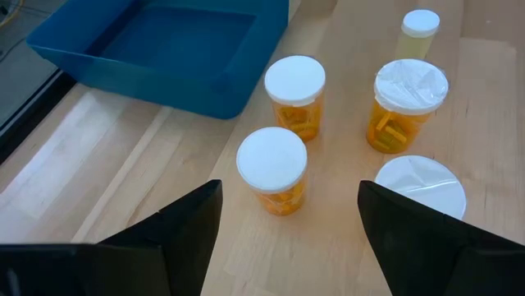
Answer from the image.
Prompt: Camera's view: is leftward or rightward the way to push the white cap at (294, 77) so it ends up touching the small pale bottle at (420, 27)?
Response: rightward

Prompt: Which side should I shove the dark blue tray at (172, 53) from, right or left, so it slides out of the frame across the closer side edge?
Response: right

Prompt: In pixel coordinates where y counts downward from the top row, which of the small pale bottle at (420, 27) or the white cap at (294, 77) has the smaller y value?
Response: the small pale bottle

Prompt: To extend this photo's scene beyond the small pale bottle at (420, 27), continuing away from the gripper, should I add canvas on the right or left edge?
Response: right

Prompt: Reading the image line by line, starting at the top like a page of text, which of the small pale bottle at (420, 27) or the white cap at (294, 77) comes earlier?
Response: the small pale bottle

